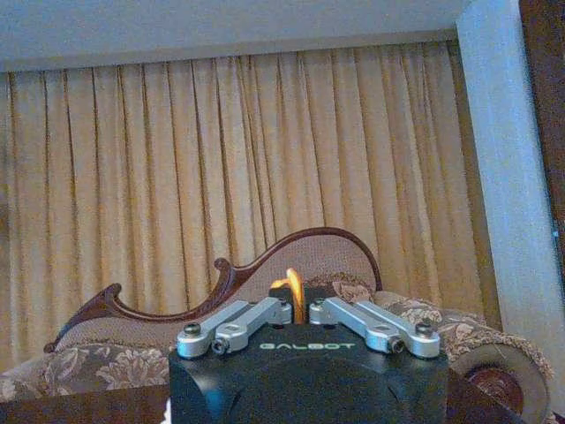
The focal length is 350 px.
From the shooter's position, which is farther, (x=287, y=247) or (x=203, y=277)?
(x=203, y=277)

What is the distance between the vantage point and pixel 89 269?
7.459 ft

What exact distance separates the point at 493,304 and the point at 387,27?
1.96 m

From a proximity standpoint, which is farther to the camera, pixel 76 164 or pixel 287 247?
pixel 76 164

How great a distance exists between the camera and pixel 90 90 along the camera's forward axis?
7.756 feet

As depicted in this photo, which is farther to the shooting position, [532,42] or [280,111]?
[280,111]

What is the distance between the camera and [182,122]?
7.763ft

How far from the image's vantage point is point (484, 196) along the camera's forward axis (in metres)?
2.01

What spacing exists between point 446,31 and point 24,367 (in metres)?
3.05

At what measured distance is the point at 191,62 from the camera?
2.40 metres

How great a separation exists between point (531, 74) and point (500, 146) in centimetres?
38.4

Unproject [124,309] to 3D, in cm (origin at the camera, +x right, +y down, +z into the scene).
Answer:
(-78.8, 48.7, 175.5)

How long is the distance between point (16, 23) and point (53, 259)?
54.70 inches

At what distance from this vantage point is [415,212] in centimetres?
239.9

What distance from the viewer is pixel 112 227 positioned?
90.22 inches

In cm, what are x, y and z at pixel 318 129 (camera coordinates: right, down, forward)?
(27.4, -59.7, 242.9)

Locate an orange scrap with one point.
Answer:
(295, 284)

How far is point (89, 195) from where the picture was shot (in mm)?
2309
